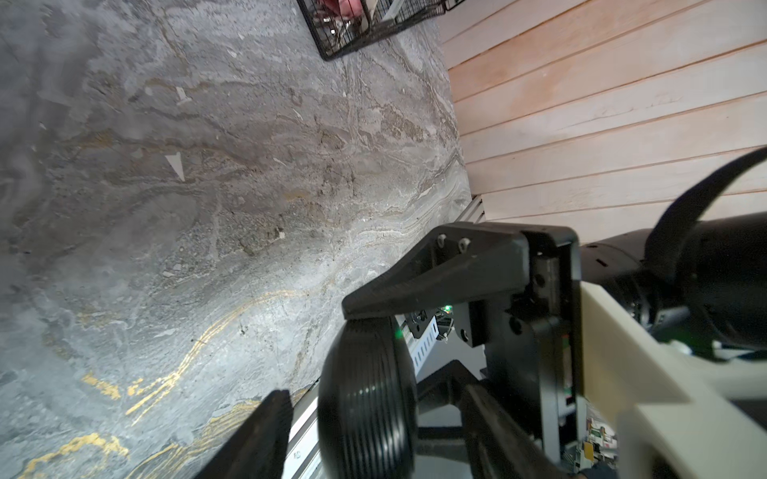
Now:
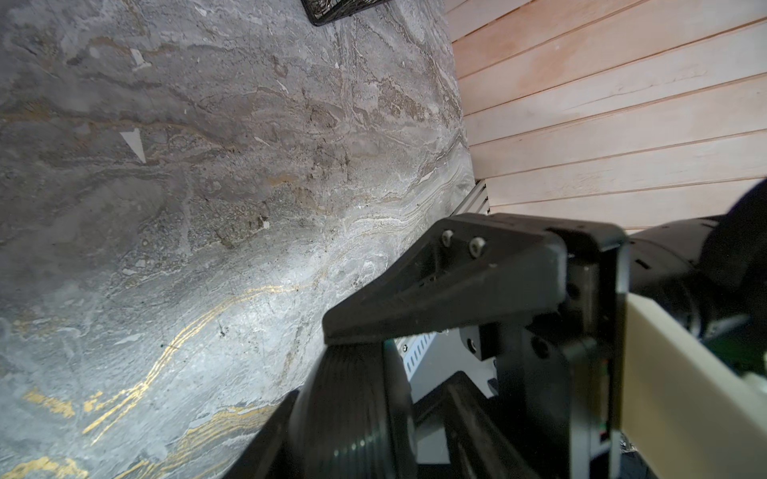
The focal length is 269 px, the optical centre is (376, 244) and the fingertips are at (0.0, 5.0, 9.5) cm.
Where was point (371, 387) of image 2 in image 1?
[384, 348]
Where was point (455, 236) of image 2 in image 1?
[447, 239]
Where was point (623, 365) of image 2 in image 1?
[581, 339]
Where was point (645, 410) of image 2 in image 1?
[601, 375]
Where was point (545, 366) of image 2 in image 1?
[520, 341]
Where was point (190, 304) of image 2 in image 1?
[216, 304]
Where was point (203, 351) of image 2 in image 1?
[226, 346]
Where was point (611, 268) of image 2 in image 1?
[567, 260]
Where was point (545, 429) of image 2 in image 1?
[523, 397]
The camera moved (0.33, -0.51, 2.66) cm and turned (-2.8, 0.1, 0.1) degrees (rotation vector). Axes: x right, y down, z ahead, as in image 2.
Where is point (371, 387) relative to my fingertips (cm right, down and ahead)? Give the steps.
In image 1: (384, 348)
Lens distortion: small
Corrected for the turn = (384, 348) rotated by (2.8, -0.1, -0.1) degrees = (384, 333)
Shift in y = 333 - 387 = -54 px
Pixels from centre = 333 - 244 = 89 px
Depth = (focal length * move down - pixels from centre * move ahead) / shift = (269 * (-0.51) - 89 * 2.66) / (-54) = (-137.19 - 236.74) / (-54) = -373.93 / (-54) = 6.9 cm
Right of the camera ~ -0.1 cm
Down from the camera ~ 3.4 cm
From the fingertips = (right, down, depth) - fingertips = (-0.1, 3.4, 6.9) - (0.0, 5.0, 9.5) = (-0.1, -1.6, -2.6) cm
If I closed now, would that point be between the fingertips? no
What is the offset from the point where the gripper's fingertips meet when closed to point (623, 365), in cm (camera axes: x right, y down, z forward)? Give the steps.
In image 1: (581, 339)
Lens distortion: small
Corrected for the turn = (581, 339) rotated by (2.8, -0.1, -0.1) degrees = (577, 324)
Shift in x = 577 - 623 = -46 px
Pixels from centre = 577 - 376 = 201 px
Depth = (focal length * move right - pixels from centre * move ahead) / shift = (269 * 0.33 - 201 * 2.66) / (-46) = (88.77 - 534.66) / (-46) = -445.89 / (-46) = 9.7 cm
Right of the camera ~ 9.0 cm
Down from the camera ~ 4.1 cm
From the fingertips = (right, down, depth) - fingertips = (9.0, 4.1, 9.7) - (0.0, 5.0, 9.5) = (9.0, -0.9, 0.2) cm
If I closed now, would that point be between the fingertips? no
